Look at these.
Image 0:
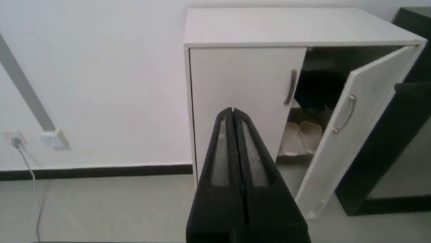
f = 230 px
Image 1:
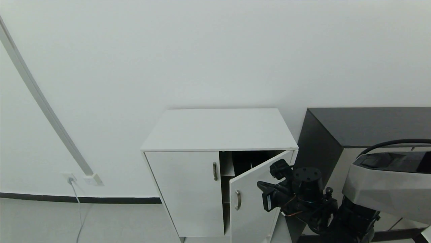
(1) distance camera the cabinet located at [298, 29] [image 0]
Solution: It's about 48.8 cm away.
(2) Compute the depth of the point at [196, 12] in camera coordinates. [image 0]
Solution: Around 57.5 cm.
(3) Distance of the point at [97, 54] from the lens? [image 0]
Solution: That's 69.1 cm.
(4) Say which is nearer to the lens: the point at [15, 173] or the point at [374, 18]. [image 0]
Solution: The point at [374, 18], by the look of it.
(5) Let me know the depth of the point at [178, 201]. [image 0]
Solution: 96.9 cm or so.
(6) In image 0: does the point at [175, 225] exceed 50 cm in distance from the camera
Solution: Yes
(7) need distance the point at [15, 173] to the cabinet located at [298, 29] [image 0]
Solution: The distance is about 125.0 cm.
